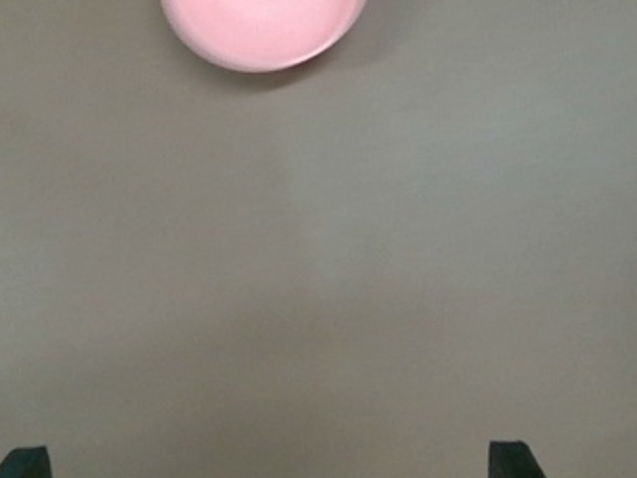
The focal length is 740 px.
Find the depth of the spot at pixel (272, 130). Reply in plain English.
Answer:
The camera is separated from the spot at pixel (272, 130) by 55.6 cm.
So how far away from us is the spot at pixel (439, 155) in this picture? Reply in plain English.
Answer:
The spot at pixel (439, 155) appears at a camera distance of 54.9 cm.
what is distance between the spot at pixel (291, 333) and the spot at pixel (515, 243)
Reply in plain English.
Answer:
Measured point to point, the spot at pixel (291, 333) and the spot at pixel (515, 243) are 18.4 cm apart.
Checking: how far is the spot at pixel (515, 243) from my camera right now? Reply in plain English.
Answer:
Along the camera's viewing axis, the spot at pixel (515, 243) is 56.6 cm out.
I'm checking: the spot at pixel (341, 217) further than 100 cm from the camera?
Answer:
no
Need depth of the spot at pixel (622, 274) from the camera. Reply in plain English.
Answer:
From the viewpoint of this photo, the spot at pixel (622, 274) is 54.9 cm away.
